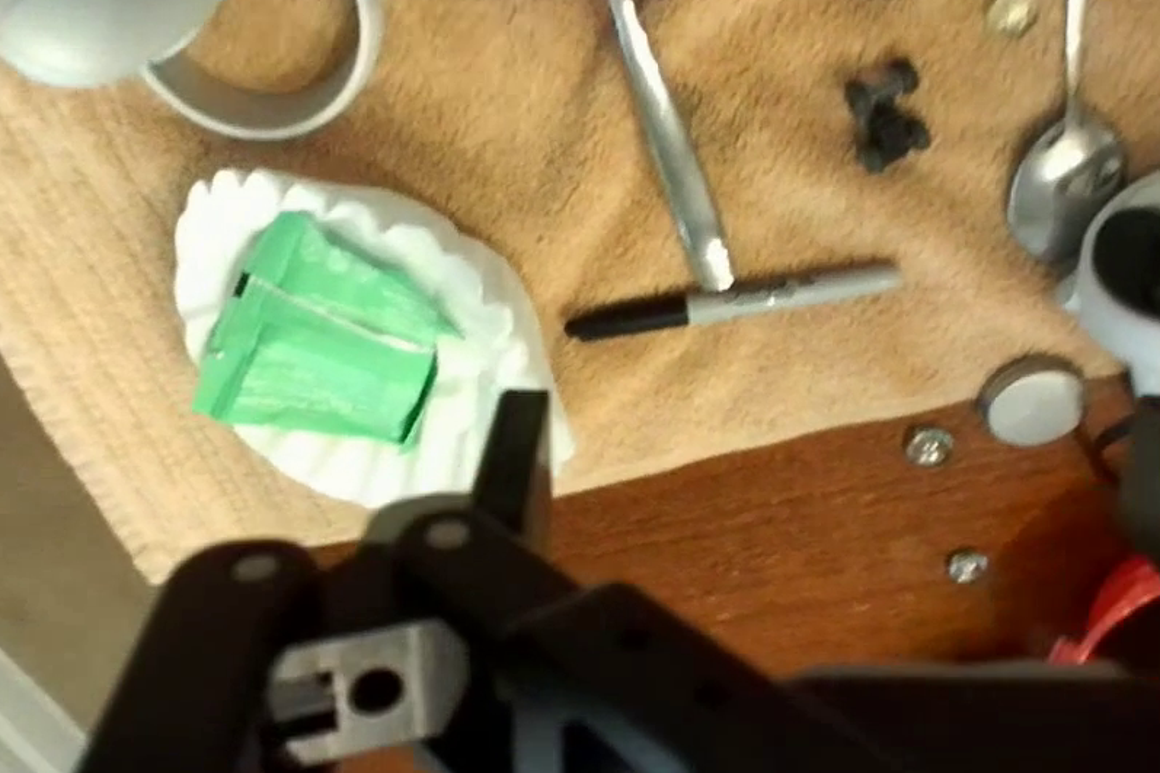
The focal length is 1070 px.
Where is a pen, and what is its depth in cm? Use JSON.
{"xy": [703, 306], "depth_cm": 42.9}
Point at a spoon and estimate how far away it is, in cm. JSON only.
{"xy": [1071, 168], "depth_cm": 40.0}
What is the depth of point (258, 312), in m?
0.41
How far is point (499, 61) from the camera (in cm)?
39.2
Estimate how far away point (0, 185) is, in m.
0.42
